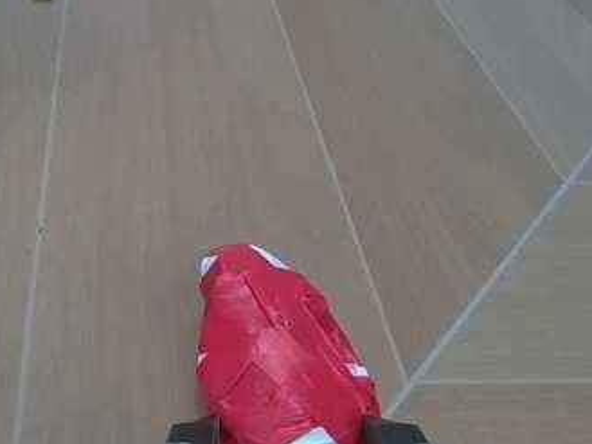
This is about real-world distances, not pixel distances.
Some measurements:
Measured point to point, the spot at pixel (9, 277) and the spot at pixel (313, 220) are 5.4 inches apart.
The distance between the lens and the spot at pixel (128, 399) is 9.2 inches.
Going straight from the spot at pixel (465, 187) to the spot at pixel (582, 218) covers 2.5 inches.
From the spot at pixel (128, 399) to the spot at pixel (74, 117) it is 6.8 inches.
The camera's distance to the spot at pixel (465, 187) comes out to 15.0 inches.
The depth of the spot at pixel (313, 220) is 13.1 inches.
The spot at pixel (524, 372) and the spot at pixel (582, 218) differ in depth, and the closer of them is the spot at pixel (524, 372).
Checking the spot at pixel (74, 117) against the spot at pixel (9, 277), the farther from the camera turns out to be the spot at pixel (74, 117).
